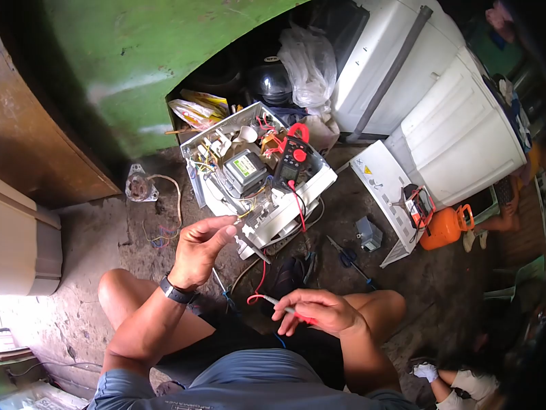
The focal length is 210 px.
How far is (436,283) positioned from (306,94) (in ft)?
4.508

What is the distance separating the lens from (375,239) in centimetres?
87.1

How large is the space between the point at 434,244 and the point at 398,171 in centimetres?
47.6

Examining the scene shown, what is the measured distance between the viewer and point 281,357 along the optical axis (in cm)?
34.8

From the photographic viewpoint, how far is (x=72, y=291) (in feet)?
1.843

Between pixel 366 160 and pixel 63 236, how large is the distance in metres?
1.448

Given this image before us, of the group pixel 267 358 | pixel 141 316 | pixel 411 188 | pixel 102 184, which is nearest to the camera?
pixel 141 316

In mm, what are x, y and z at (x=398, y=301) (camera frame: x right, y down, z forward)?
(386, 286, 500)

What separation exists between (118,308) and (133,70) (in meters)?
0.585

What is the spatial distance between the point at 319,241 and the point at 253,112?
0.602 m

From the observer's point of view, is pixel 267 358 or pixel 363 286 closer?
pixel 267 358

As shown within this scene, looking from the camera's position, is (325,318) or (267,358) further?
(267,358)

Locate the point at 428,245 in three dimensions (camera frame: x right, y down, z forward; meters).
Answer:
(0.883, 0.222, 0.923)

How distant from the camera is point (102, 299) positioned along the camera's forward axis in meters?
0.305

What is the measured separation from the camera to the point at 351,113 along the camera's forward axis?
33.65 inches

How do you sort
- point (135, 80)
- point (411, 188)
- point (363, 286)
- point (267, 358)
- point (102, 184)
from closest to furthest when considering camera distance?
point (267, 358)
point (135, 80)
point (102, 184)
point (411, 188)
point (363, 286)

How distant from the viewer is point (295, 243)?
896 mm

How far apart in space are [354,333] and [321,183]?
323mm

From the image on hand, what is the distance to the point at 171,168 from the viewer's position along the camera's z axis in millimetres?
833

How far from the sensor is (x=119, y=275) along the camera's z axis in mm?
347

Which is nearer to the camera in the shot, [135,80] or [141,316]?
[141,316]

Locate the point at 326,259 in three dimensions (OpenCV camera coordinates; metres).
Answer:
(0.240, 0.239, 0.890)

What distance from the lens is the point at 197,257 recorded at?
11.72 inches
